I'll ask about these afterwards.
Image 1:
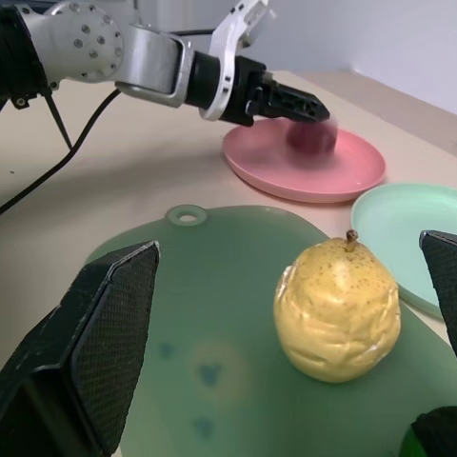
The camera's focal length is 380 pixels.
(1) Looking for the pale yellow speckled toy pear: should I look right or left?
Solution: Right.
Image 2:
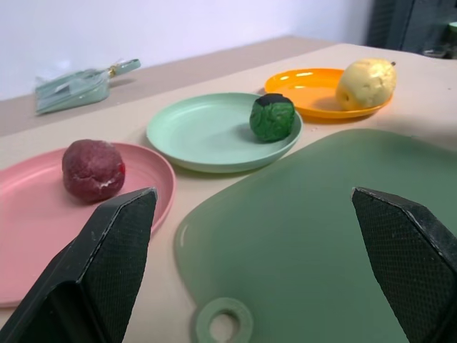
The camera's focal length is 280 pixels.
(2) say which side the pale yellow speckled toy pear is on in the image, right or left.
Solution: Right.
